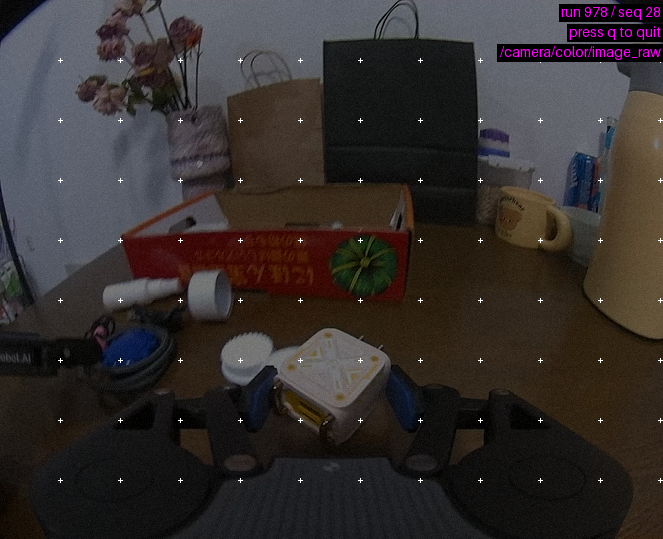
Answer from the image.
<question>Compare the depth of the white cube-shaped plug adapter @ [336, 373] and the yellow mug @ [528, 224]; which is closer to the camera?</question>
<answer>the white cube-shaped plug adapter</answer>
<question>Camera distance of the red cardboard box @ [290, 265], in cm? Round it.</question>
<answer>28 cm</answer>
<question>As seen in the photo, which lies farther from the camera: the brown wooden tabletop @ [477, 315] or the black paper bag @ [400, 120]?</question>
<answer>the black paper bag</answer>
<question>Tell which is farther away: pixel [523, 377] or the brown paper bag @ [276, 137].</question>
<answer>the brown paper bag @ [276, 137]</answer>
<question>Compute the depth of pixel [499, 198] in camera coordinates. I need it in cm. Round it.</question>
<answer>42 cm</answer>
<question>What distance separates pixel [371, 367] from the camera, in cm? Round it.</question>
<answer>13 cm</answer>
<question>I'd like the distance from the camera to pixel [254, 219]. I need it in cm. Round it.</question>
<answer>51 cm</answer>
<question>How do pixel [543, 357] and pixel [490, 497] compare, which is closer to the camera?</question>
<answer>pixel [490, 497]</answer>
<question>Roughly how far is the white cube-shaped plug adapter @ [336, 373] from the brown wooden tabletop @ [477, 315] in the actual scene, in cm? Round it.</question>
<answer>19 cm</answer>
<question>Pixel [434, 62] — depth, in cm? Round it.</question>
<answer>36 cm</answer>
